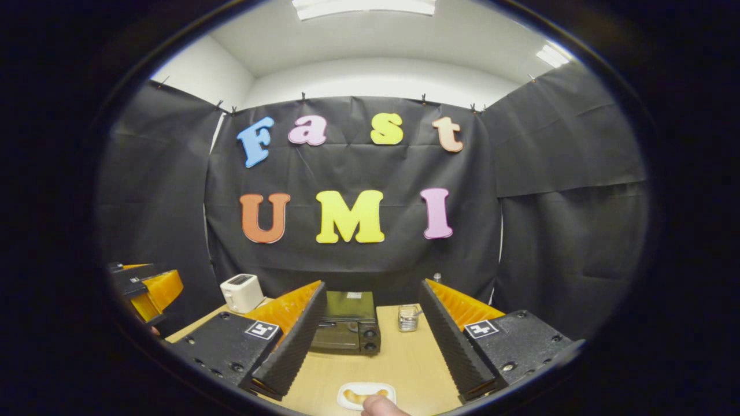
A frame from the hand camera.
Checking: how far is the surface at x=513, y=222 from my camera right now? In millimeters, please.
861 millimeters
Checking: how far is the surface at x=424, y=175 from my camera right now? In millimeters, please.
1005 millimeters
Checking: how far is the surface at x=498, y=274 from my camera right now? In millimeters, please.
937 millimeters
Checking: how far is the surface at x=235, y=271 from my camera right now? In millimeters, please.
791 millimeters
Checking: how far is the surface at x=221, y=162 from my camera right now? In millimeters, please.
714 millimeters
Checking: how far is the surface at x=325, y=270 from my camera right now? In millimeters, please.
914 millimeters
